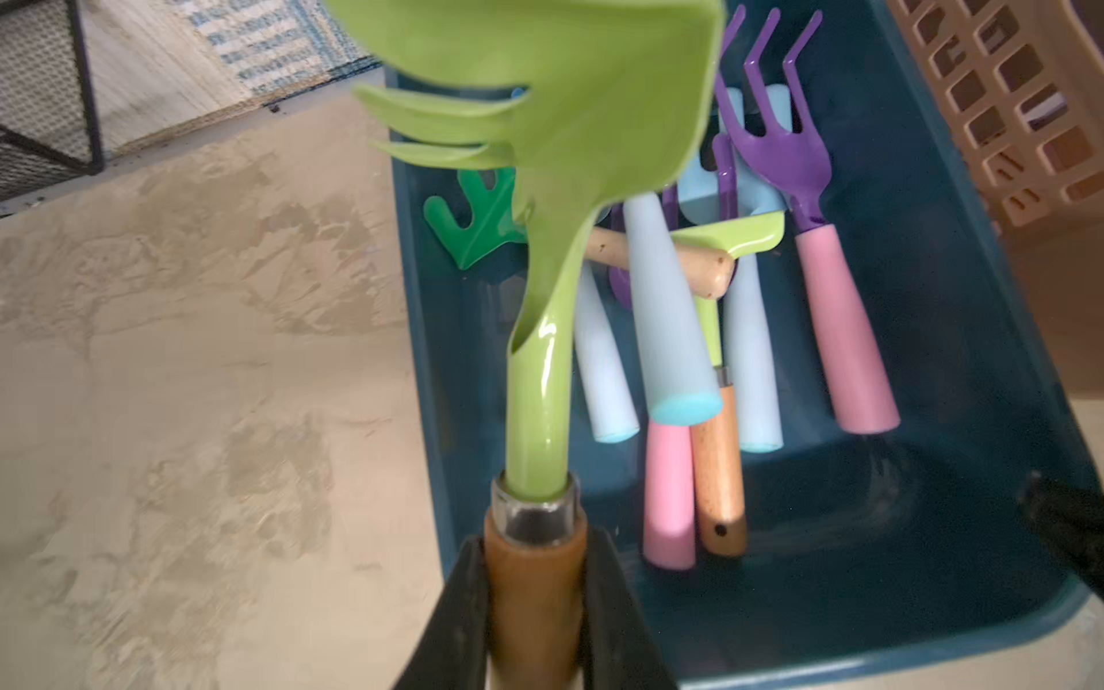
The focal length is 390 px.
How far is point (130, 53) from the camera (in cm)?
25.7
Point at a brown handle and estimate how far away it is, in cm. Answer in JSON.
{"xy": [715, 437], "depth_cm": 19.2}
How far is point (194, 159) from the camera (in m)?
0.30
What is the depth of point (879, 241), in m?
0.20
